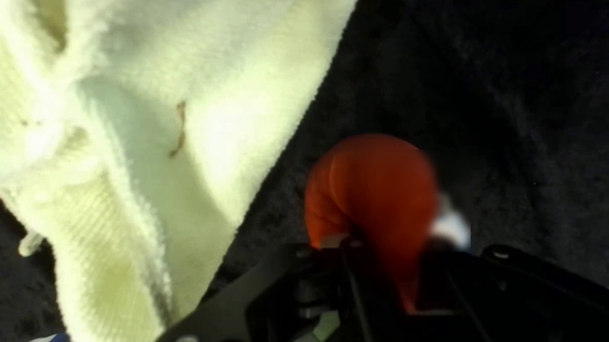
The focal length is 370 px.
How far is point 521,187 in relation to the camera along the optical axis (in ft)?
0.658

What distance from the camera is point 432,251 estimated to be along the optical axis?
0.416 feet

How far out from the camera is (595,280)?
220 millimetres

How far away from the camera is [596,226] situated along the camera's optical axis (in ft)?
0.671

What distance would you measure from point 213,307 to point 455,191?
0.517ft

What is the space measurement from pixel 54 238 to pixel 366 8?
153 millimetres

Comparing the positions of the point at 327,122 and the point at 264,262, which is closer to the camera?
the point at 264,262

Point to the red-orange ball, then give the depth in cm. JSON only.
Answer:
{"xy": [372, 180], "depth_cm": 14.2}

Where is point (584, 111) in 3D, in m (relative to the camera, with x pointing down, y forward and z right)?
(-0.029, 0.178, 0.135)

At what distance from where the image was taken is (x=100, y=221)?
120 millimetres

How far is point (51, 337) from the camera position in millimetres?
307

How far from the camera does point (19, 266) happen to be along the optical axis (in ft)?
0.920

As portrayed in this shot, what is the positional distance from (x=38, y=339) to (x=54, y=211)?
0.270 m

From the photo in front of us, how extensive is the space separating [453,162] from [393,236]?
0.286 ft

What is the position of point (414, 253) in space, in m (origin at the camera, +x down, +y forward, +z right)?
(0.029, 0.129, 0.039)

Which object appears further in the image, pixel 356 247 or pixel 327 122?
pixel 327 122

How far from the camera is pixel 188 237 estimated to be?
0.406 feet

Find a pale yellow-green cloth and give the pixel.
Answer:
(232, 140)

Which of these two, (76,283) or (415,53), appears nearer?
(76,283)
